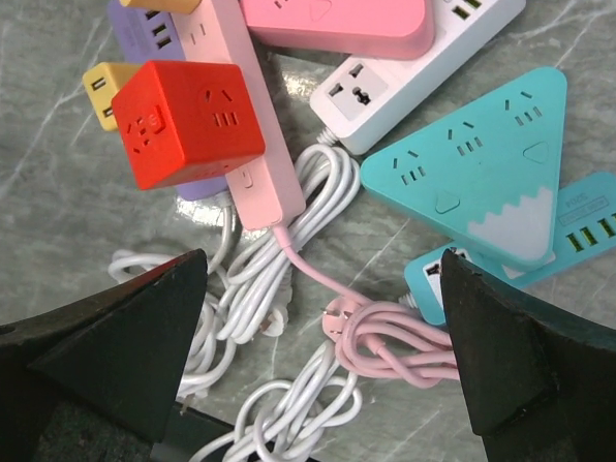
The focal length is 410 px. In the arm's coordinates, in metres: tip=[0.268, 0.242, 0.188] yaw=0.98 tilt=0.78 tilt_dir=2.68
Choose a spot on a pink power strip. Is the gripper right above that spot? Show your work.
Pink power strip: pixel (372, 11)
Spot straight below the gripper: (359, 212)
Error right in the image: about 0.012 m
Error up in the image: about 0.129 m
Image right, in the arm's axes = (cos(yaw), sin(yaw)) = (cos(0.98), sin(0.98)) = (0.557, 0.830)
Image up, in the arm's axes = (-sin(yaw), cos(yaw)) = (-0.830, 0.557)
Move = error right * image right + error up * image up = 0.012 * (0.557, 0.830) + 0.129 * (-0.830, 0.557) = (-0.100, 0.082) m
Goal = tip + move = (0.268, 0.242) + (-0.100, 0.082) = (0.168, 0.324) m
Length of the move = sqrt((-0.100)^2 + 0.082^2) = 0.129 m
Lined up (within 0.02 m)? 0.129 >= 0.02, so no
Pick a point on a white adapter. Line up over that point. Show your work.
White adapter: pixel (370, 94)
Spot straight below the gripper: (359, 212)
Error right in the image: about 0.010 m
Error up in the image: about 0.084 m
Image right, in the arm's axes = (cos(yaw), sin(yaw)) = (cos(0.98), sin(0.98)) = (0.557, 0.830)
Image up, in the arm's axes = (-sin(yaw), cos(yaw)) = (-0.830, 0.557)
Move = error right * image right + error up * image up = 0.010 * (0.557, 0.830) + 0.084 * (-0.830, 0.557) = (-0.064, 0.055) m
Goal = tip + move = (0.268, 0.242) + (-0.064, 0.055) = (0.204, 0.297) m
Length of the move = sqrt((-0.064)^2 + 0.055^2) = 0.084 m
Lined up before the move (within 0.02 m)? 0.084 >= 0.02, so no
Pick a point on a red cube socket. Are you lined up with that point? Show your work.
Red cube socket: pixel (186, 118)
Spot straight below the gripper: (359, 212)
Error right in the image: about -0.083 m
Error up in the image: about 0.061 m
Image right, in the arm's axes = (cos(yaw), sin(yaw)) = (cos(0.98), sin(0.98)) = (0.557, 0.830)
Image up, in the arm's axes = (-sin(yaw), cos(yaw)) = (-0.830, 0.557)
Move = error right * image right + error up * image up = -0.083 * (0.557, 0.830) + 0.061 * (-0.830, 0.557) = (-0.097, -0.035) m
Goal = tip + move = (0.268, 0.242) + (-0.097, -0.035) = (0.171, 0.207) m
Length of the move = sqrt((-0.097)^2 + (-0.035)^2) = 0.103 m
Lined up (within 0.02 m)? 0.103 >= 0.02, so no
